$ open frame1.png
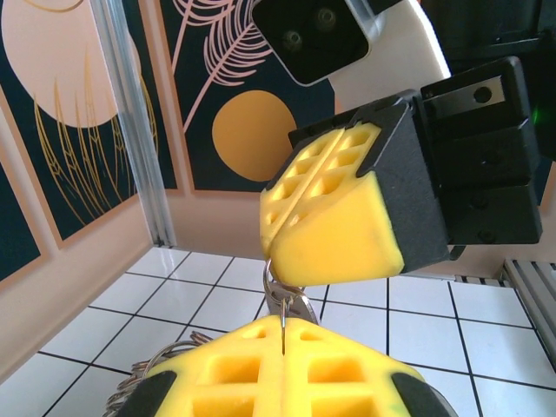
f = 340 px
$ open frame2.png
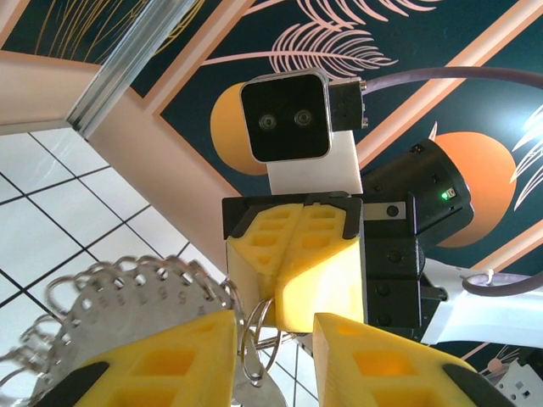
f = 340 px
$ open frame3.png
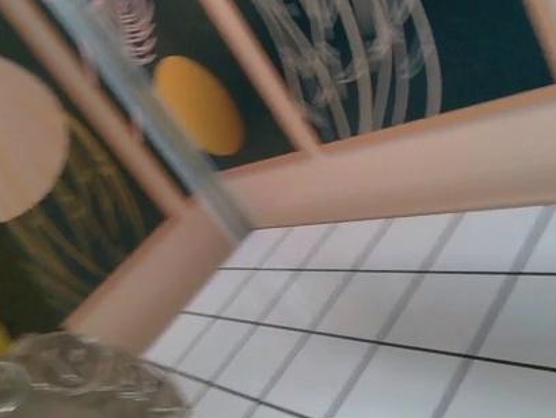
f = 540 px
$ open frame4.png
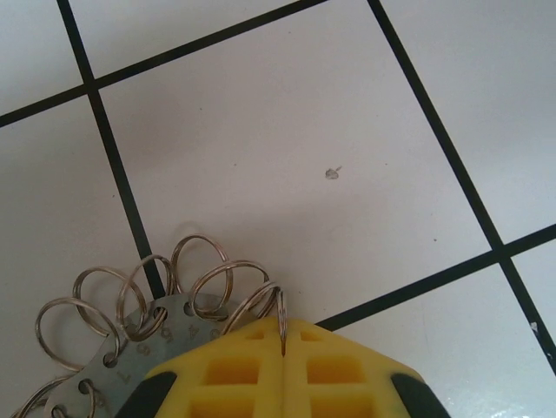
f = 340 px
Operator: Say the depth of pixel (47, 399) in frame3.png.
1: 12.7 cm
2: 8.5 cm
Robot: 1
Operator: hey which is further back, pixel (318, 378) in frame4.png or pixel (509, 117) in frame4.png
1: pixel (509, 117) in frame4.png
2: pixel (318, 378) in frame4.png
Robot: 1
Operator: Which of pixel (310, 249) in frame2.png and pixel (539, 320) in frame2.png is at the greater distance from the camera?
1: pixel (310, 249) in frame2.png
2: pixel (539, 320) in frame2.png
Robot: 2
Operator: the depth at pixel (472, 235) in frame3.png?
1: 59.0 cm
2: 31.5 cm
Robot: 1
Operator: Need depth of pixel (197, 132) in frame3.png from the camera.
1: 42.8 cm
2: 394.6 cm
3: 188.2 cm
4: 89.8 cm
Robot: 4
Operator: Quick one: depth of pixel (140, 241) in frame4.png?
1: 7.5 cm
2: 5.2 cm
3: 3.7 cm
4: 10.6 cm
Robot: 4
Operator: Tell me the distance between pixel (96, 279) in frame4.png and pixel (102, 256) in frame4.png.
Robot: 0.7 cm.
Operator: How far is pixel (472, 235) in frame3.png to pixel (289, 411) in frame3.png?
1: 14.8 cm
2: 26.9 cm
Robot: 2
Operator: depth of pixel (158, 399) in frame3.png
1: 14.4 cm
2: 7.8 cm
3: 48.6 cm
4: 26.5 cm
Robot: 1
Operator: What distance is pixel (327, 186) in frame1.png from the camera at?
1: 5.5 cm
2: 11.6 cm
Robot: 2
